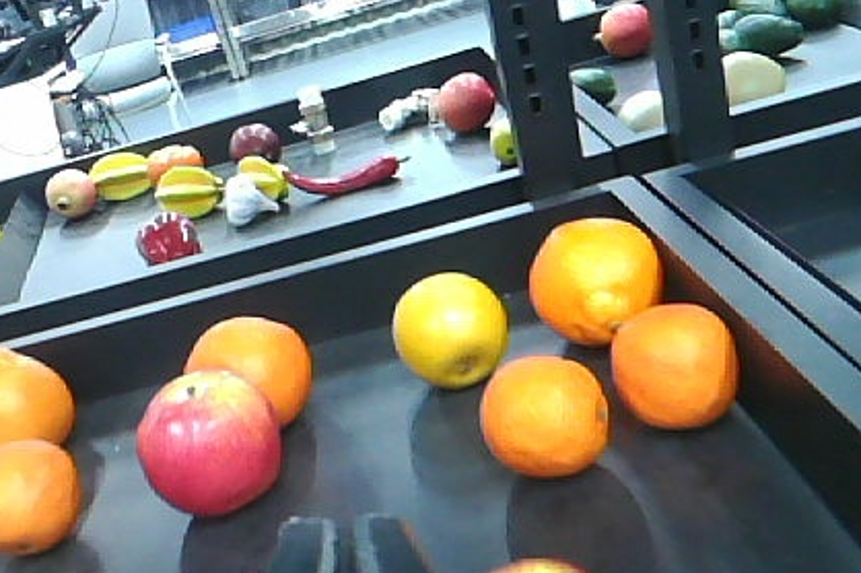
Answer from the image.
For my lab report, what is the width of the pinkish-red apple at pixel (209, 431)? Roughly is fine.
The pinkish-red apple at pixel (209, 431): about 0.09 m.
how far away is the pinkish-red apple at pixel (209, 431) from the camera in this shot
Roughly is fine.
0.60 m, roughly.
